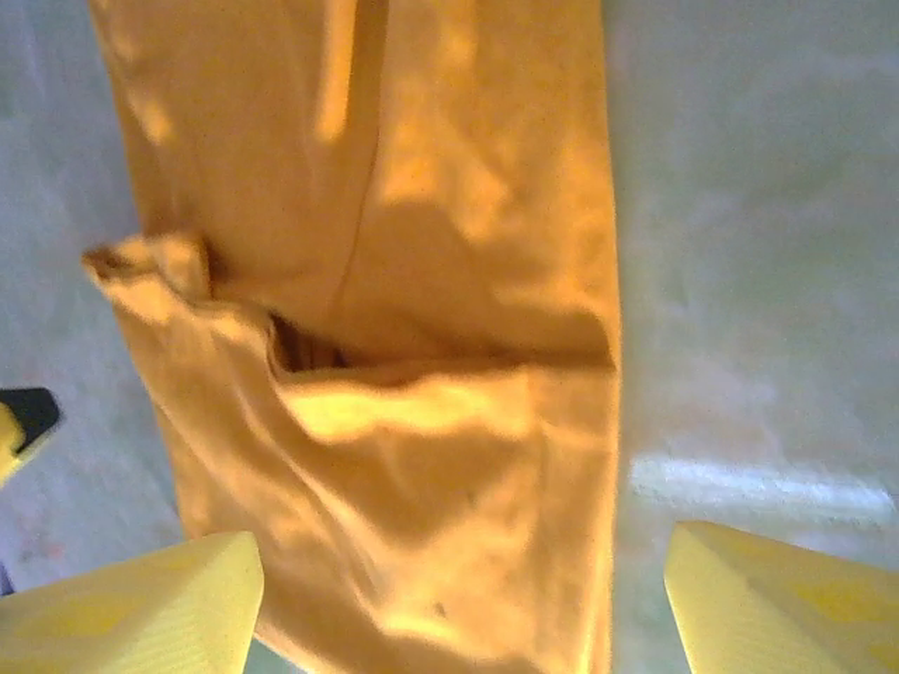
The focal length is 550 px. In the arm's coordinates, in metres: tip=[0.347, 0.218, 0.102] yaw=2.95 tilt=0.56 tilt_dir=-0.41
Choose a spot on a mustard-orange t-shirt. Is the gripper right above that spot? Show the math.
Mustard-orange t-shirt: at (422, 281)
Spot straight below the gripper: (599, 394)
Gap right in the picture ≈ -0.057 m
Gap up in the picture ≈ 0.028 m
Picture right, in the arm's axes = (cos(yaw), sin(yaw)) = (cos(2.95), sin(2.95)) = (-0.982, 0.190)
Picture up, in the arm's axes = (-sin(yaw), cos(yaw)) = (-0.190, -0.982)
Move = gap right × picture right + gap up × picture up = -0.057 × (-0.982, 0.190) + 0.028 × (-0.190, -0.982) = (0.051, -0.038) m
Target = tip + move = (0.347, 0.218) + (0.051, -0.038) = (0.398, 0.180) m
Distance to move = √(0.051² + (-0.038)²) = 0.064 m
Lined up (within 0.02 m)? 0.064 ≥ 0.02, so no
